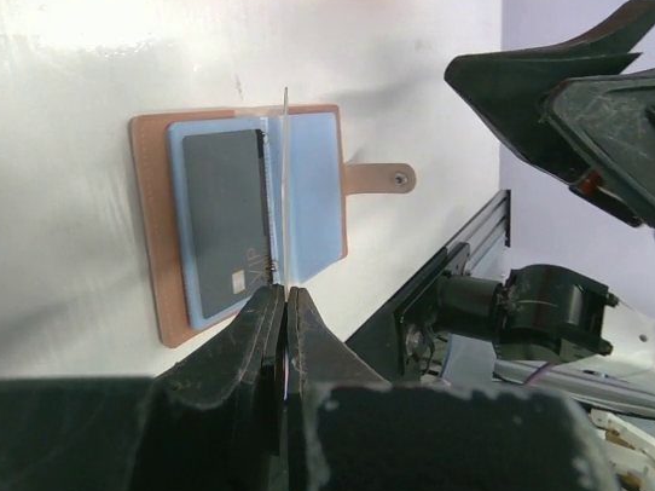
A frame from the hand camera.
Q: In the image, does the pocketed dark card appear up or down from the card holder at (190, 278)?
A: up
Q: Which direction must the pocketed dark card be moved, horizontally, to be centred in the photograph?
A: right
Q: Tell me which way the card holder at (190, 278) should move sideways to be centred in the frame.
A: right
